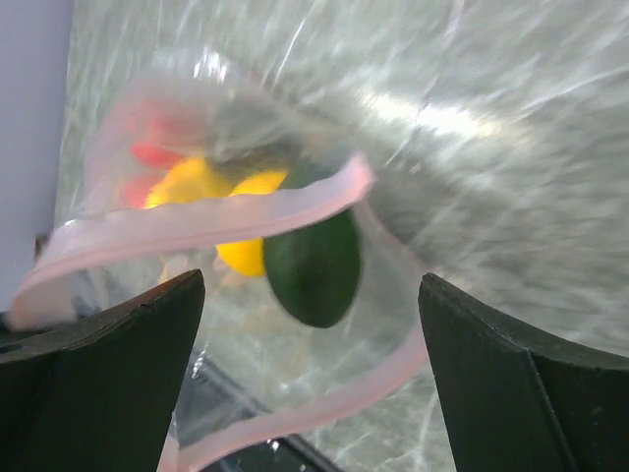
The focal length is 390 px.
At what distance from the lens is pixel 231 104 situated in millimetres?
357

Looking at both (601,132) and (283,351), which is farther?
(283,351)

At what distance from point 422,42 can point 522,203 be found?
0.124 metres

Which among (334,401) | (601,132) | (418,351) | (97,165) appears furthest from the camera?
(97,165)

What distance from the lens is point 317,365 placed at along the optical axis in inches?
12.95

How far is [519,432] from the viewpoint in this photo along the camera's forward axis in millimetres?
73

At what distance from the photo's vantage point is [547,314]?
9.07 inches

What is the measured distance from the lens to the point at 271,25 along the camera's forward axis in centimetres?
32.4

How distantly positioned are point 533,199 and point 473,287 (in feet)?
0.218

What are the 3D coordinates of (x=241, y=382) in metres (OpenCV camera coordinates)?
(-0.080, 0.147, 0.383)

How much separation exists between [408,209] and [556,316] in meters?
0.112

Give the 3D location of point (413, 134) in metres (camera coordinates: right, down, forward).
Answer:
(0.063, -0.069, 0.266)

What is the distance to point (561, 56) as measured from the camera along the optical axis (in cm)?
21.5

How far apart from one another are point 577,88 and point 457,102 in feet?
0.214

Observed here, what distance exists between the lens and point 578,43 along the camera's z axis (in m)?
0.211

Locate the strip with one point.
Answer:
(197,221)

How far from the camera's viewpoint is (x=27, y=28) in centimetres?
49.5

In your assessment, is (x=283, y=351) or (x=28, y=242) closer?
(x=283, y=351)
